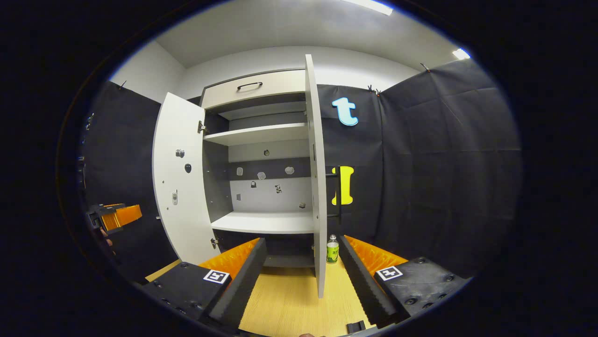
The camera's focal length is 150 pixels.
* **the surface at (253, 216) ↔ the surface at (302, 147) distance:** 370 millimeters
* **the surface at (331, 190) depth value:** 664 millimeters
* **shallower of the surface at (302, 147) and the surface at (330, 258):** the surface at (330, 258)
* **the surface at (322, 275) z distance from camera:** 233 millimeters
* **estimated depth of the surface at (243, 140):** 549 millimeters
* **far object the surface at (253, 216) vs the surface at (349, 138):** the surface at (349, 138)
